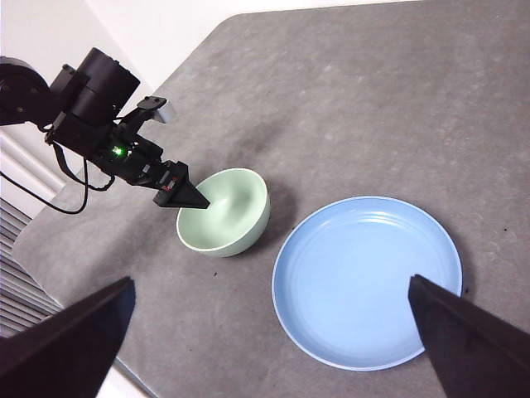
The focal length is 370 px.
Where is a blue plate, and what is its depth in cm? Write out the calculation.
Pixel: (344, 267)
Edge pixels: (315, 357), (412, 206)
Span in pixels = √((412 - 315)² + (357 - 206)²) = 179 px
Actual span ≈ 19.5 cm
Distance from the camera = focal length · actual span / span in pixels = 370 · 19.5 / 179 = 40.3 cm
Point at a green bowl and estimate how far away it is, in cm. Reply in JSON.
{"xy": [224, 230], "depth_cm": 53.0}
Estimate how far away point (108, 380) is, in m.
0.468
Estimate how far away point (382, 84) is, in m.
0.600
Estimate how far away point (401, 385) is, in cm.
34.5
